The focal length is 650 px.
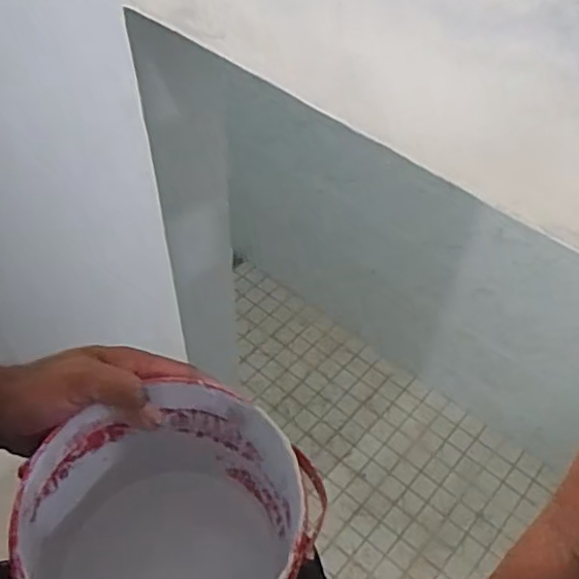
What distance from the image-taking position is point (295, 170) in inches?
93.66

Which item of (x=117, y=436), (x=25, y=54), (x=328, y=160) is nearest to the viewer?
(x=117, y=436)

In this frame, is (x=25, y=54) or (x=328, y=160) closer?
(x=25, y=54)

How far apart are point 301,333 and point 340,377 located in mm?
260

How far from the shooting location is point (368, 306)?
2.629 meters

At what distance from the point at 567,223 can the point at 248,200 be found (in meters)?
2.175

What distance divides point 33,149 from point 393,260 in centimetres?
134.8

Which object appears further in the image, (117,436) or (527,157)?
(117,436)

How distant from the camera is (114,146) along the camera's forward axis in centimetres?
143.5

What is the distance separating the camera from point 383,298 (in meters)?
2.570

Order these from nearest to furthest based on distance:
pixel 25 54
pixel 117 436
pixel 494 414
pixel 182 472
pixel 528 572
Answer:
pixel 528 572, pixel 117 436, pixel 182 472, pixel 25 54, pixel 494 414

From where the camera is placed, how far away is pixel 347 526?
2.303 m

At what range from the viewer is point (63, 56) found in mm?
1275

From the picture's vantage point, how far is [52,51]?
126.1 cm

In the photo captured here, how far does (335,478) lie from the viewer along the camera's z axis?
2.424 metres

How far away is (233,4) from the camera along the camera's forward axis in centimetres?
52.7

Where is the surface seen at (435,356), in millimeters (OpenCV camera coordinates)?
(581, 267, 2564)

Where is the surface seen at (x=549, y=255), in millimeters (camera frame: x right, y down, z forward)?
(792, -104, 1948)

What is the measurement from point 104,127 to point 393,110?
1.068 metres

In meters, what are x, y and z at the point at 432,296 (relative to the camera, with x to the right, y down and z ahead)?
(0.530, 0.027, 2.376)

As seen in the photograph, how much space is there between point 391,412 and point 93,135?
1.711 metres

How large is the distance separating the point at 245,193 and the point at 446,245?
0.817 metres

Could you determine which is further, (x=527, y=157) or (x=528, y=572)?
(x=527, y=157)
